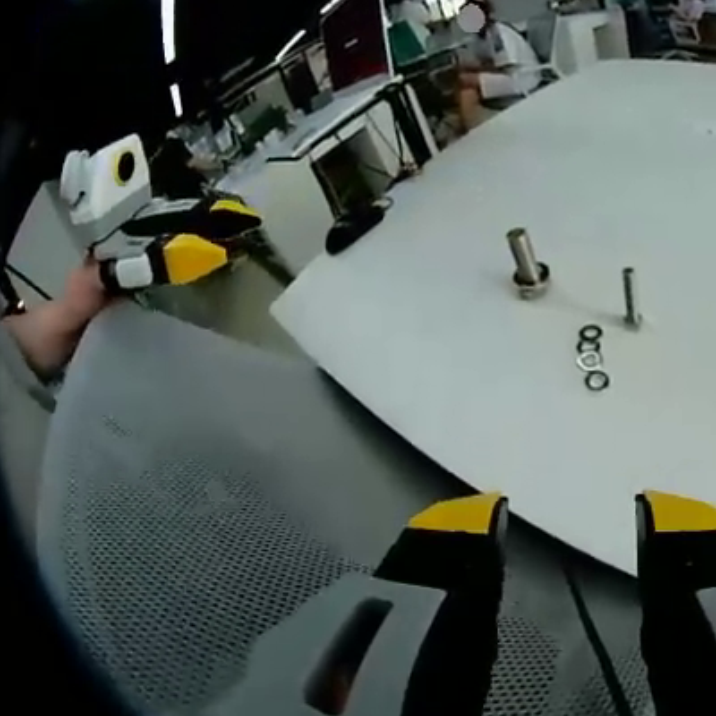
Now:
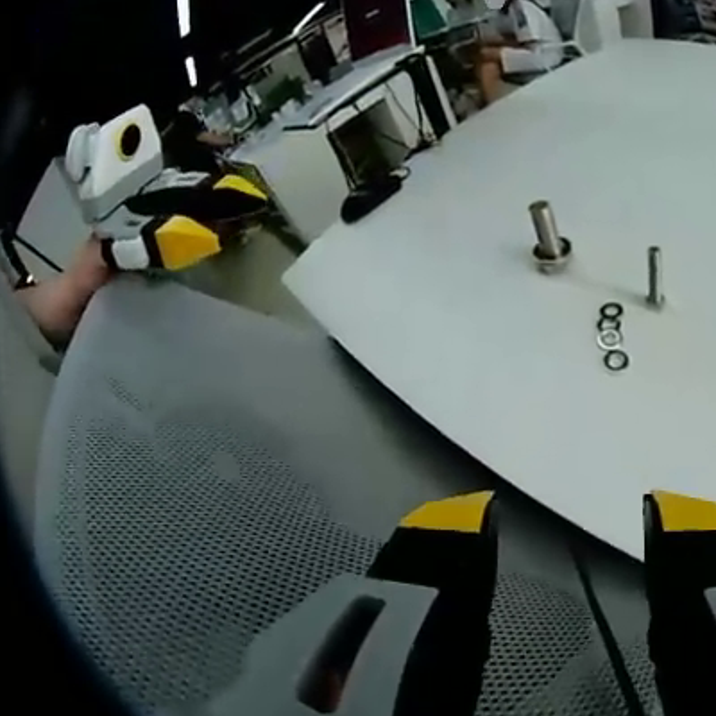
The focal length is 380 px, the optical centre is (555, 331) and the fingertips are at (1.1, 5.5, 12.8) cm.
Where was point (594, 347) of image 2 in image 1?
[575, 369]
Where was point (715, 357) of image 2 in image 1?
[693, 371]
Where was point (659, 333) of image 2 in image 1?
[639, 352]
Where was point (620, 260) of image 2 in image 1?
[598, 282]
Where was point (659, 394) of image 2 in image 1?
[640, 412]
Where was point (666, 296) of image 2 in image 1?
[644, 315]
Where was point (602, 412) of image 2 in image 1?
[584, 432]
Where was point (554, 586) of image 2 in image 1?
[547, 604]
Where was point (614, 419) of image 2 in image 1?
[597, 439]
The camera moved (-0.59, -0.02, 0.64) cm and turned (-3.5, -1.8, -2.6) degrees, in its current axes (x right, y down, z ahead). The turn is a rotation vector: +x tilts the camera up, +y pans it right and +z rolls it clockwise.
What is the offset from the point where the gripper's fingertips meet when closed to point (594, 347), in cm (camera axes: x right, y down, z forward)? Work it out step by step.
Match in image 1: (575, 369)
Lens distortion: small
Without the rotation = (575, 369) rotated by (3.5, 1.8, 2.6) degrees = (586, 347)
Disparity in x = 586 − 594 = -8 px, too small to triangulate
Depth by eye ≈ 29.0 cm
Right of the camera = (x − centre x) × depth ÷ focal length = (594 − 555) × 29.0 ÷ 380 = 3.0 cm
Down from the camera = (y − centre y) × depth ÷ focal length = (347 − 331) × 29.0 ÷ 380 = 1.2 cm
From the fingertips = (right, down, depth) − fingertips = (3.0, 1.2, 29.0) − (1.1, 5.5, 12.8) = (1.9, -4.3, 16.2) cm
Between the fingers? no
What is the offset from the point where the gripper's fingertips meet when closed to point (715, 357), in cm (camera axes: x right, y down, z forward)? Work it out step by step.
Match in image 1: (693, 371)
Lens distortion: too large to triangulate
Depth by eye ≈ 26.3 cm
Right of the camera ≈ 11.8 cm
Down from the camera ≈ 1.9 cm
From the fingertips = (right, down, depth) − fingertips = (11.8, 1.9, 26.3) − (1.1, 5.5, 12.8) = (10.7, -3.6, 13.5) cm
Between the fingers? no
